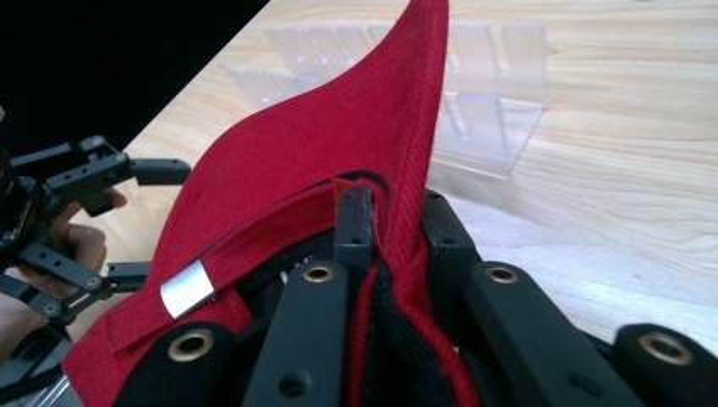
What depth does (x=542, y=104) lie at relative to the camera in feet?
0.90

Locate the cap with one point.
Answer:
[325, 129]

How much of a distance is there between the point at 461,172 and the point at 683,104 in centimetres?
14.1

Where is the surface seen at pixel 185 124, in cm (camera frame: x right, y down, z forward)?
(-23.3, -10.6, 49.4)

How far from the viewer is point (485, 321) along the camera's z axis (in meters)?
0.07

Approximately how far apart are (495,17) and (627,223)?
239 millimetres

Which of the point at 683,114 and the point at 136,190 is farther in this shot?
the point at 136,190

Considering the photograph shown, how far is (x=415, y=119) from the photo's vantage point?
0.09 metres

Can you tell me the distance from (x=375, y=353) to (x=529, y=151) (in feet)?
0.75

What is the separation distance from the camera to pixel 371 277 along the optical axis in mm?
78

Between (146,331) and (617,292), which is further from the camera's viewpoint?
(617,292)

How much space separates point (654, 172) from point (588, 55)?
0.12m

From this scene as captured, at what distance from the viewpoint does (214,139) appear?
1.457ft

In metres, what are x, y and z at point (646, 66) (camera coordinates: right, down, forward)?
(0.202, -0.095, 0.256)

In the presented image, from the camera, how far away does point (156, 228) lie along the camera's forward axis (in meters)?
0.39

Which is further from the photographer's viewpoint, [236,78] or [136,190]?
[136,190]

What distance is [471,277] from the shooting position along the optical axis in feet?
0.24

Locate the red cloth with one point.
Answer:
[322,160]

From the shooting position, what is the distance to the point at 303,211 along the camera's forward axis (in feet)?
0.48
